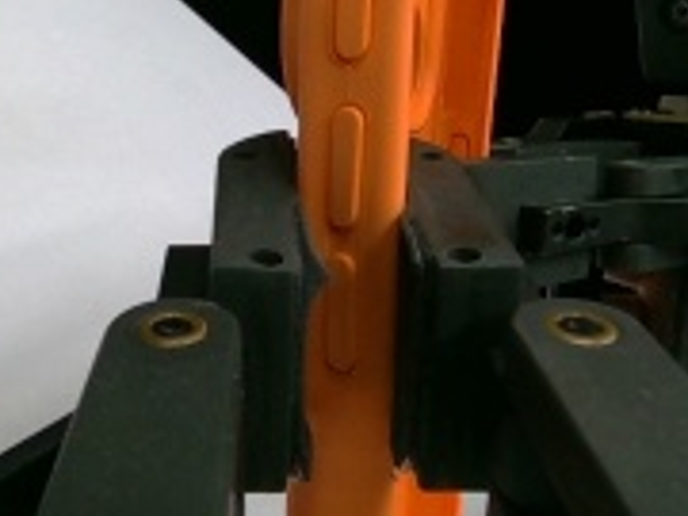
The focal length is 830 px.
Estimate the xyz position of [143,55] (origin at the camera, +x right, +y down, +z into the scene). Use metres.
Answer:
(-0.119, -0.120, 0.479)

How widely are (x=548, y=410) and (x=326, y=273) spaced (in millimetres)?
32

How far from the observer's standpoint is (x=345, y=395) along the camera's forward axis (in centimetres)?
9.7

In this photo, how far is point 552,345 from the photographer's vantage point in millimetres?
74

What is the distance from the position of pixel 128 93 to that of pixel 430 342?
0.386m

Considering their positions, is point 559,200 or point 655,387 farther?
point 559,200

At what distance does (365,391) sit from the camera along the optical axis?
98mm

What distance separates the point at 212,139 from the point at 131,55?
0.243ft

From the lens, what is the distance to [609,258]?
162 mm

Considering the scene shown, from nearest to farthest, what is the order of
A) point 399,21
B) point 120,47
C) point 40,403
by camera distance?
point 399,21 < point 40,403 < point 120,47

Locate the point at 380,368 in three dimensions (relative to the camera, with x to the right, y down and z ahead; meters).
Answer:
(0.004, 0.013, 0.097)

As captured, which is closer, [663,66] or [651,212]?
[651,212]

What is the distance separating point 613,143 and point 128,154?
252 mm

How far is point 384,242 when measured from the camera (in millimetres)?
94

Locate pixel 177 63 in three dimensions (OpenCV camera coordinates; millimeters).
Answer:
(-103, -120, 500)

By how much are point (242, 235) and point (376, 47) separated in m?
0.025

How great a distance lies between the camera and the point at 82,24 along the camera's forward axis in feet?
1.505

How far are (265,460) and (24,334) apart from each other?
212mm

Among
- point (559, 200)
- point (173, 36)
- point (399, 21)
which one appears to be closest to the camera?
point (399, 21)

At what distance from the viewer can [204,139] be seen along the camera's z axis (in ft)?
1.472

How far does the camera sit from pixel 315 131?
0.091 metres

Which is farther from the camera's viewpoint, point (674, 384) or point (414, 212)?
point (414, 212)

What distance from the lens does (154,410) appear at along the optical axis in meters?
0.063
